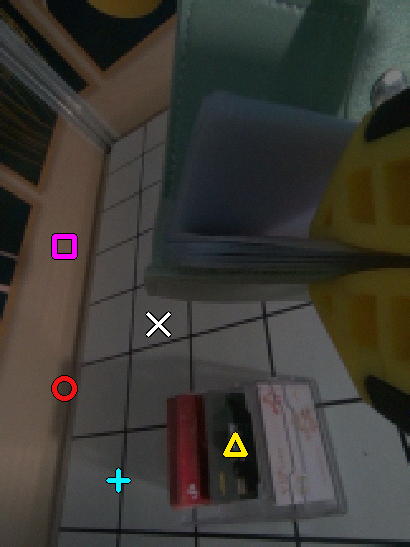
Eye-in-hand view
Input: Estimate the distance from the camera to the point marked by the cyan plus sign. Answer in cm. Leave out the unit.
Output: 39.0
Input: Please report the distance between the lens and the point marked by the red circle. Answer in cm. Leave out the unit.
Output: 51.0
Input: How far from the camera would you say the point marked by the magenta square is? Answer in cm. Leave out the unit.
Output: 59.9
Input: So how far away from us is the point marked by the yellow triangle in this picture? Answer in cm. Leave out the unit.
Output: 28.9
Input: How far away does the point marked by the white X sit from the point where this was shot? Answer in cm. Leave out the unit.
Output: 45.6
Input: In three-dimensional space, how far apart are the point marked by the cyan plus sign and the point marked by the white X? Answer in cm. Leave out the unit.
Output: 18.9
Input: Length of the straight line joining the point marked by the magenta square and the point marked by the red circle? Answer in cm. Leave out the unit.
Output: 24.3
